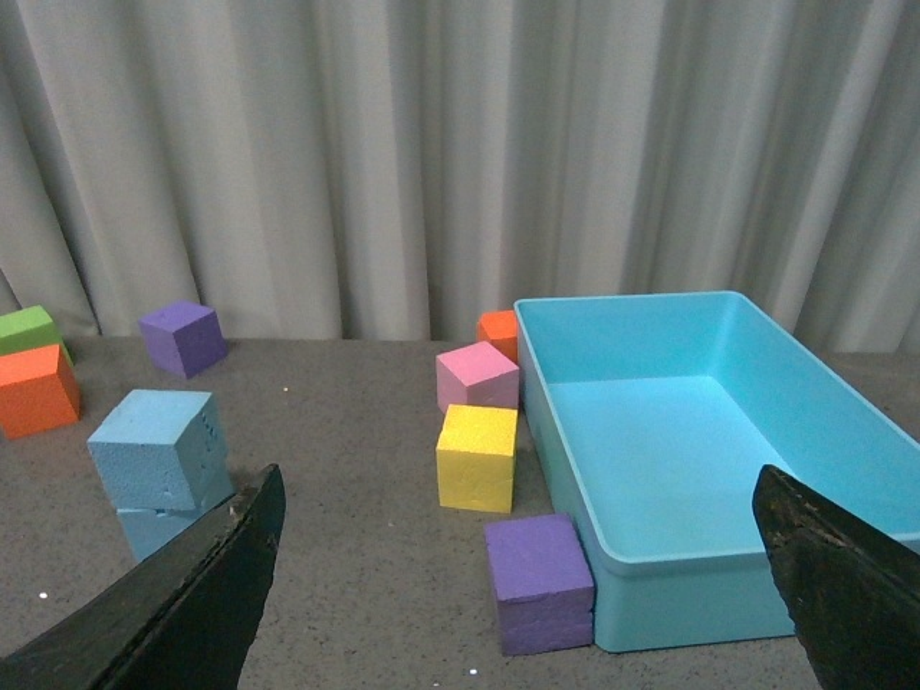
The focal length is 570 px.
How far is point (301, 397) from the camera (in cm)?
61.1
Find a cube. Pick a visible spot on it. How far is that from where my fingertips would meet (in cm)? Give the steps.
Where the fingertips would meet: at (505, 480), depth: about 10.0 cm
Cube: at (538, 567), depth: about 34.8 cm
Ahead = object depth - fingertip depth = 34.8 - 10.0 = 24.8 cm
Right of the fingertips: about 3.9 cm
Down from the fingertips: about 10.9 cm
Distance = sqrt(ahead^2 + right^2 + down^2) = sqrt(24.8^2 + 3.9^2 + 10.9^2) = 27.4 cm
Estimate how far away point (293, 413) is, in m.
0.59
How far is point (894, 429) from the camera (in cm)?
39.5
